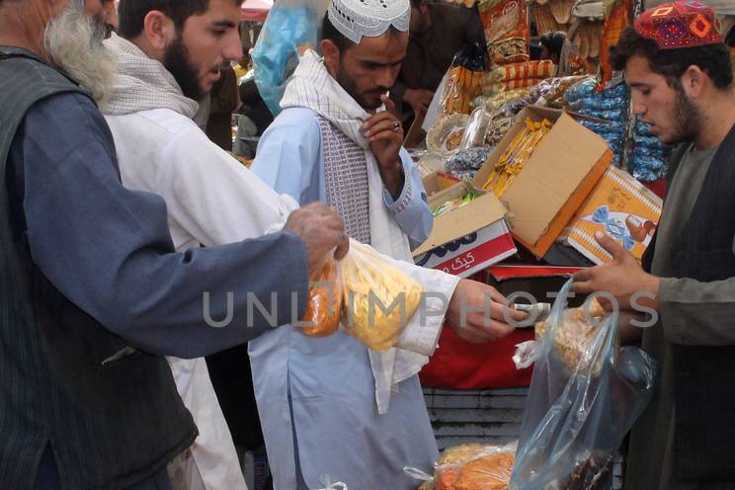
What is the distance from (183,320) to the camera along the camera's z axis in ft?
6.43

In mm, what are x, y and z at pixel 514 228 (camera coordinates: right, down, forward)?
(527, -58, 4688)

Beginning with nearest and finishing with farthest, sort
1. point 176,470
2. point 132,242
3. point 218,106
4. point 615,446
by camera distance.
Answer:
point 132,242 → point 176,470 → point 615,446 → point 218,106

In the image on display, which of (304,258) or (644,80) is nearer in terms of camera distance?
(304,258)

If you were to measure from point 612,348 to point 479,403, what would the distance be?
1327mm

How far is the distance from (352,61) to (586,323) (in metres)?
1.14

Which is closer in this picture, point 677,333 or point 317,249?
point 317,249

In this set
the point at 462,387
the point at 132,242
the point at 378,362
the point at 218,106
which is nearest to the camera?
the point at 132,242

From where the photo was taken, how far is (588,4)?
727 centimetres

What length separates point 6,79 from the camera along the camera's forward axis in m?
2.04

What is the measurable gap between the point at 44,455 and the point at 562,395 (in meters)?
1.50

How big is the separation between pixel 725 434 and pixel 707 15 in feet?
3.61

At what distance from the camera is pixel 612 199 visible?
4.59 meters

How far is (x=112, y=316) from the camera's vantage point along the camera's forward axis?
6.29 ft

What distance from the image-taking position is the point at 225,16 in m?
2.86

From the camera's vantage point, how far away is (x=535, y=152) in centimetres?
467

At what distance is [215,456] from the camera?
332 centimetres

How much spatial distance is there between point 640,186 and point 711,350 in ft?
4.47

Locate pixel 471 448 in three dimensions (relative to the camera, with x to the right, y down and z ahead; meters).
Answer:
(0.30, 0.58, 3.70)

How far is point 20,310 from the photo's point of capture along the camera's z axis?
6.64 feet

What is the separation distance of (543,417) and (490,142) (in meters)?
2.74

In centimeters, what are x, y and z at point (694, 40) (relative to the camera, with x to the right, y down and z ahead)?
(85, -53, 341)
